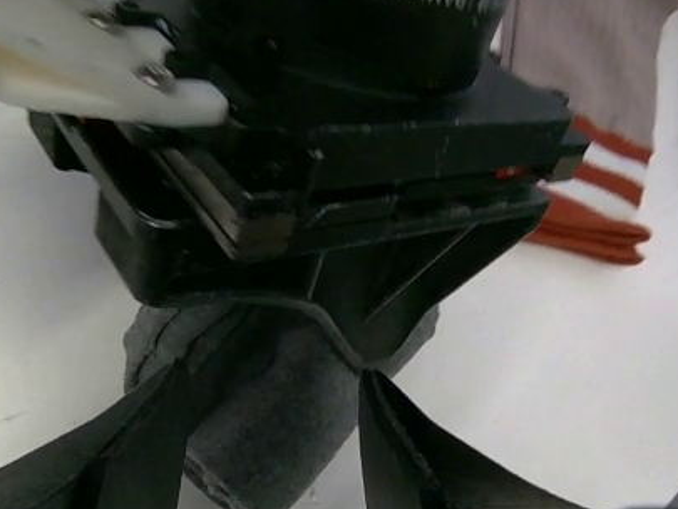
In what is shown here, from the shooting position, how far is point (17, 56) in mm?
81

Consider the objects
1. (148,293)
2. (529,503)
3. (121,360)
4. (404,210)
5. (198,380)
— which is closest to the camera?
(529,503)

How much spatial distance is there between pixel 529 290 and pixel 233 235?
20.7 centimetres

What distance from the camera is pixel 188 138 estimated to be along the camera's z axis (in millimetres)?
93

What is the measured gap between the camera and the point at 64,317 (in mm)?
198

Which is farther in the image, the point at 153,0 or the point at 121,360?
the point at 121,360

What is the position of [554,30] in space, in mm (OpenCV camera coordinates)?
(93, -97, 298)

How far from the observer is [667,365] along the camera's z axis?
0.966 feet

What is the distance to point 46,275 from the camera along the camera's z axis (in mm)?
198

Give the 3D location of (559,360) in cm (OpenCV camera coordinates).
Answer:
(9.0, 4.4, 27.1)

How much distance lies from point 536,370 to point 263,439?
13.2 centimetres

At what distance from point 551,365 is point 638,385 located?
1.86 inches

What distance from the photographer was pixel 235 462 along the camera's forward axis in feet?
0.58

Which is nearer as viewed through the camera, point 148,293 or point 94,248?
point 148,293

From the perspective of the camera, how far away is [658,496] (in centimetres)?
27.8

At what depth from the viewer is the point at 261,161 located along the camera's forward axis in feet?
0.30

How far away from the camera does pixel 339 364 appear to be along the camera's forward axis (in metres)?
0.19

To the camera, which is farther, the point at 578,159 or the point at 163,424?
the point at 578,159

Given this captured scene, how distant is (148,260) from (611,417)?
0.788ft

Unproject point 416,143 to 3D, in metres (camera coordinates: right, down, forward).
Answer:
(0.012, -0.017, 0.105)

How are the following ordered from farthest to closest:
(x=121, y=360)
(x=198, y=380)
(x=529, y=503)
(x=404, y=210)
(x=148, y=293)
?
(x=121, y=360), (x=198, y=380), (x=404, y=210), (x=148, y=293), (x=529, y=503)
